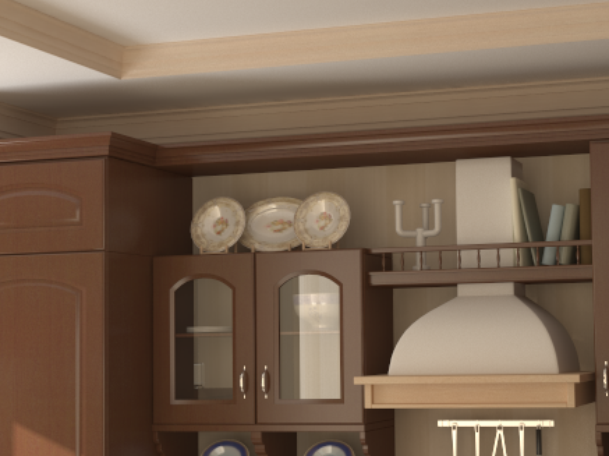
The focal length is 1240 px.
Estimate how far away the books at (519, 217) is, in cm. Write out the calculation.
Edge pixels: (513, 176), (525, 266)
Real span ≈ 31.5 cm
Span in pixels = √((525 - 513)² + (266 - 176)²) = 91 px
Distance from the camera = focal length × real span / span in pixels = 1240 × 31.5 / 91 = 429.2 cm
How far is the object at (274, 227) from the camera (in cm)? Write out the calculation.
Edge pixels: (240, 240), (300, 240)
Real span ≈ 21.8 cm
Span in pixels = 300 - 240 = 60 px
Distance from the camera = focal length × real span / span in pixels = 1240 × 21.8 / 60 = 450.5 cm
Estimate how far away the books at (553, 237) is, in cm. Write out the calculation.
Edge pixels: (559, 203), (547, 266)
Real span ≈ 21.7 cm
Span in pixels = √((559 - 547)² + (266 - 203)²) = 64 px
Distance from the camera = focal length × real span / span in pixels = 1240 × 21.7 / 64 = 420.4 cm
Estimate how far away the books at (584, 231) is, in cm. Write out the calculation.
Edge pixels: (584, 188), (585, 264)
Real span ≈ 26.0 cm
Span in pixels = √((585 - 584)² + (264 - 188)²) = 76 px
Distance from the camera = focal length × real span / span in pixels = 1240 × 26.0 / 76 = 424.2 cm
